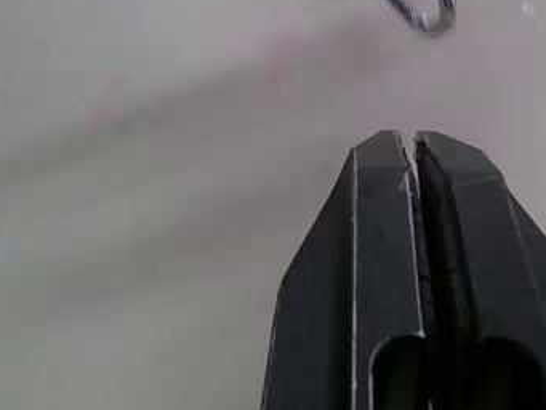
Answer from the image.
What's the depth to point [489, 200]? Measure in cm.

7.1 centimeters

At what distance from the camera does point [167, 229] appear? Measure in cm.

17.2 centimeters

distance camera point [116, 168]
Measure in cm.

18.1 centimeters

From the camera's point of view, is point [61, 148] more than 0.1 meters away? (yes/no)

yes

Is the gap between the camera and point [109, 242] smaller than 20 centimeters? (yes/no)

yes

